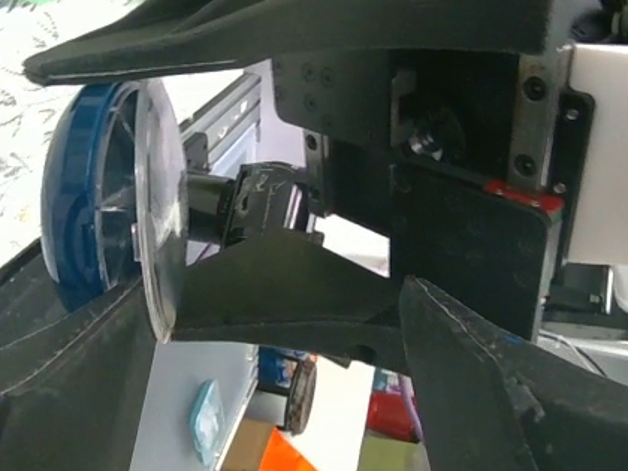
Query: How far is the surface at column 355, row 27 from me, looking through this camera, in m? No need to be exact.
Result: That's 0.13m.
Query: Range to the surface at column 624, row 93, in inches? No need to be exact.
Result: Roughly 5in from the viewpoint.
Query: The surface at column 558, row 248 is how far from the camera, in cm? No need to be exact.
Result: Estimated at 16cm.
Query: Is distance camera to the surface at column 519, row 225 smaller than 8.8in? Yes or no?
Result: yes
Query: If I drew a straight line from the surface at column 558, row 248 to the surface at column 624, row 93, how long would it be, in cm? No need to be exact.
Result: Looks like 4cm.
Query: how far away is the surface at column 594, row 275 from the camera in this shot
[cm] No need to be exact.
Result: It's 47cm away.
